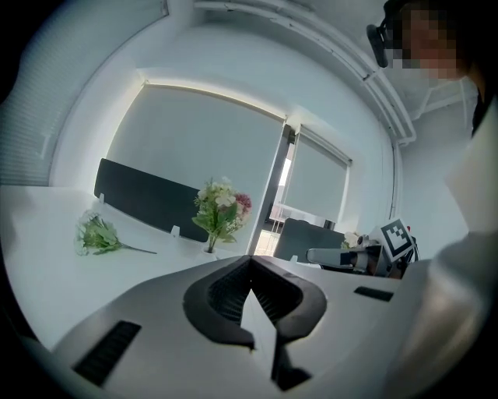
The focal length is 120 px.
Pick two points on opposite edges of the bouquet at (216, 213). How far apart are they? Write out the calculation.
Actual size ≈ 15.4 cm
Edges: (196, 223), (249, 198)
Size in pixels = sqrt((249 - 196)^2 + (223 - 198)^2) = 59 px
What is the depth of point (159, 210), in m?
0.477
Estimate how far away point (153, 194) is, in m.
0.468
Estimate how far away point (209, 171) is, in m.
0.689
